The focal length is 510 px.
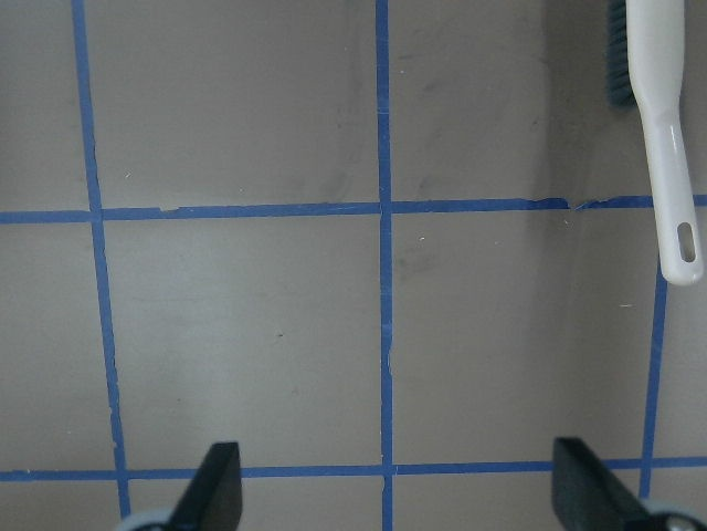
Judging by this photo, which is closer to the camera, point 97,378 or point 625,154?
point 625,154

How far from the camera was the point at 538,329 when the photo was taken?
0.450 meters

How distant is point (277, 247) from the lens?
0.438m

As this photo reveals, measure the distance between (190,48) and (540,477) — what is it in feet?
1.591

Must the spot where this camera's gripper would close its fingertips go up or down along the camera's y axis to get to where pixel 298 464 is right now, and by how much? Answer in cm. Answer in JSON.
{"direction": "down", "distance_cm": 12.7}

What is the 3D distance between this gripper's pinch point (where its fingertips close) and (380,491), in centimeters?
35.3

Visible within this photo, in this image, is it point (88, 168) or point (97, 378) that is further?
point (97, 378)

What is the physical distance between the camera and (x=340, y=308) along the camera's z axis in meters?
0.447

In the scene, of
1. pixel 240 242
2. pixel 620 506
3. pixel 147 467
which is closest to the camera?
pixel 620 506

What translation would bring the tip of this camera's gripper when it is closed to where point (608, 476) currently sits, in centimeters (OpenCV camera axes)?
(4.8, -0.9, -3.8)

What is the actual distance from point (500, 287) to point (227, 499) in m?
0.354

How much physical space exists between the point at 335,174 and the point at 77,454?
0.351 metres

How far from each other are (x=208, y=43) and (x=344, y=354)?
28.3cm

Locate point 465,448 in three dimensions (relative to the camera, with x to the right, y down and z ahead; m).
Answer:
(0.097, 0.171, 0.469)

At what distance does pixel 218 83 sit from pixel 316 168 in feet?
0.343

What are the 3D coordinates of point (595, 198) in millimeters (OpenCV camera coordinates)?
(199, -54, 431)

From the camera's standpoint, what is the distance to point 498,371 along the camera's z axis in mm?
457

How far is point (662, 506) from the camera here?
0.478 meters

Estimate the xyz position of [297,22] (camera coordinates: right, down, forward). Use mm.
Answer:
(-50, -191, 408)

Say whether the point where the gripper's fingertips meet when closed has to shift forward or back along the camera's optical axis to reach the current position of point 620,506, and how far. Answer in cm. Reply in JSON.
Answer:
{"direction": "back", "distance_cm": 4.9}

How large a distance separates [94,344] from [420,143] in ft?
1.099

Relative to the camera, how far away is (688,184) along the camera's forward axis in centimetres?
36.2

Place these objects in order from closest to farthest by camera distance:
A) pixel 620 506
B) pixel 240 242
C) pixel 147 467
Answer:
1. pixel 620 506
2. pixel 240 242
3. pixel 147 467

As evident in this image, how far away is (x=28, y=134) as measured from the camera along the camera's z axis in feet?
1.382

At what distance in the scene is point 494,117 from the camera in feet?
1.380

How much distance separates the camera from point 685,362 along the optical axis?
0.455 m
